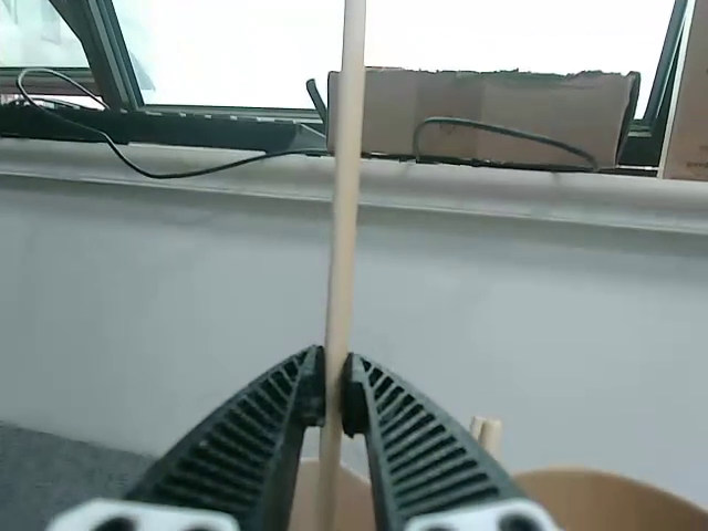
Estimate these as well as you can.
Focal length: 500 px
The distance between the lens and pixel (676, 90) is 33.3 centimetres.
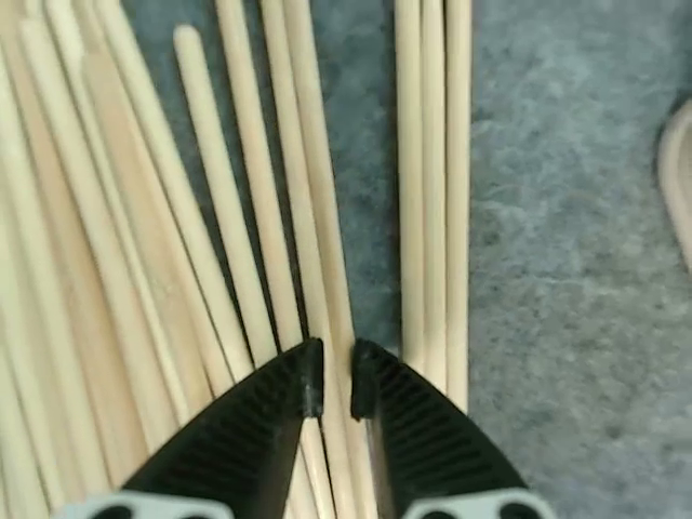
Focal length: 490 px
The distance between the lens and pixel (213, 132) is 11.1 centimetres.
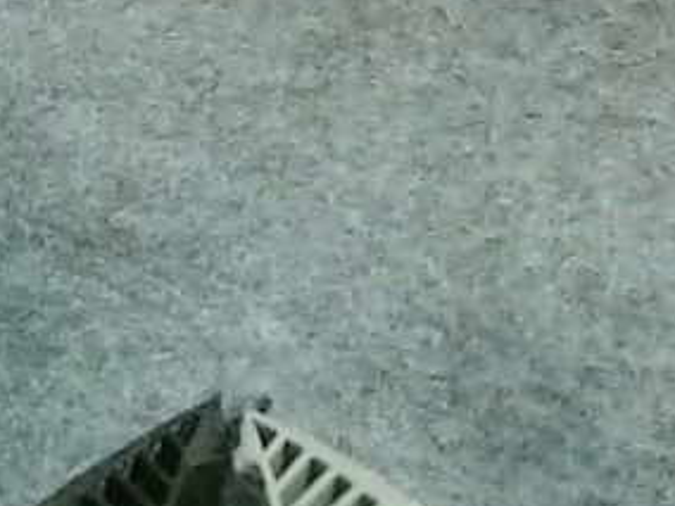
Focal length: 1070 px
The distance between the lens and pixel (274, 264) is 22.6 centimetres.
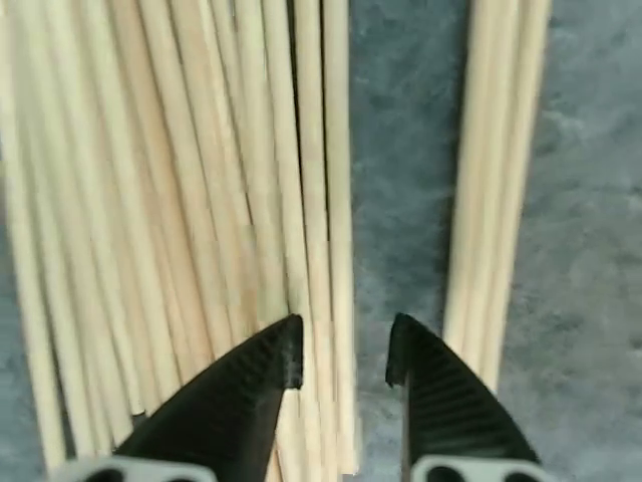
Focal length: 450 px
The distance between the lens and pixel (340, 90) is 10.9 centimetres.
